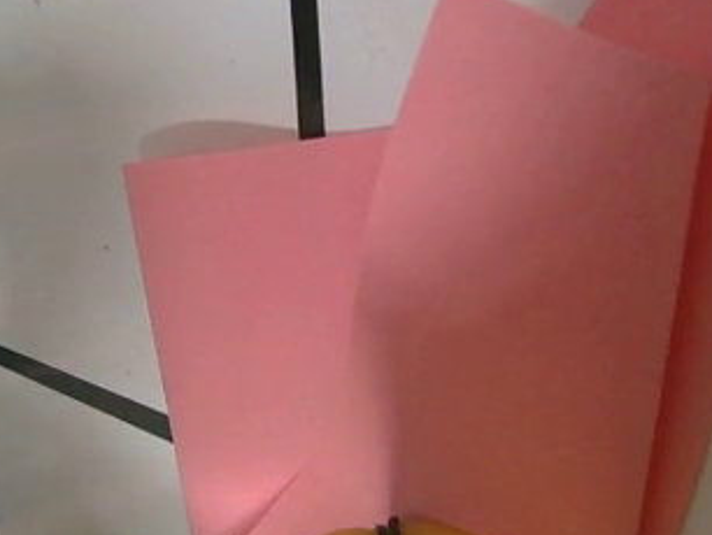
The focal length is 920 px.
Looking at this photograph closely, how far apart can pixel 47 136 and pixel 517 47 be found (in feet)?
0.27

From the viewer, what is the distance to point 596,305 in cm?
7.4

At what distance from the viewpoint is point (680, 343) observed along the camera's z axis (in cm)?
7.0

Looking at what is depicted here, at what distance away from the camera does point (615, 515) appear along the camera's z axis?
77 millimetres

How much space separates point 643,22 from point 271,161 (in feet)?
0.14

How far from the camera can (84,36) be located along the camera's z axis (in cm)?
12.0

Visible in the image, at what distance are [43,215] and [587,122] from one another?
94 mm

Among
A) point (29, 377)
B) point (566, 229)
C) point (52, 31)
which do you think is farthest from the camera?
point (29, 377)

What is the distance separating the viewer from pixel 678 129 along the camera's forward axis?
0.214 ft

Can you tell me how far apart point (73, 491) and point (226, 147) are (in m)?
0.08

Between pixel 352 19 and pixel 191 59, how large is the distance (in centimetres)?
2.6

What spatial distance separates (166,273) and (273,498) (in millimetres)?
31

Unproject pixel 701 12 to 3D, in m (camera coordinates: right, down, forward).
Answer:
(0.024, -0.018, 0.063)

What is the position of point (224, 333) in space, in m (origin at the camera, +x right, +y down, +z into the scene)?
(-0.016, 0.008, 0.110)

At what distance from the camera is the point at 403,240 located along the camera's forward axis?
87 millimetres

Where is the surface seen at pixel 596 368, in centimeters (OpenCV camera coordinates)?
(2.0, 0.8, 7.5)

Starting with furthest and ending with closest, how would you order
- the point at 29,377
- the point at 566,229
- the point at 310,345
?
1. the point at 29,377
2. the point at 310,345
3. the point at 566,229

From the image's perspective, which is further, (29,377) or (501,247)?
(29,377)

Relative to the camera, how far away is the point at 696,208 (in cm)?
6.6

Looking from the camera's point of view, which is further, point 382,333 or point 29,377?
point 29,377

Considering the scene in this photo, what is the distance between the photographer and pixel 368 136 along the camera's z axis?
87 millimetres

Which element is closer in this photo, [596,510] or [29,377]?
[596,510]

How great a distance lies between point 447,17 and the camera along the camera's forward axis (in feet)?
0.25
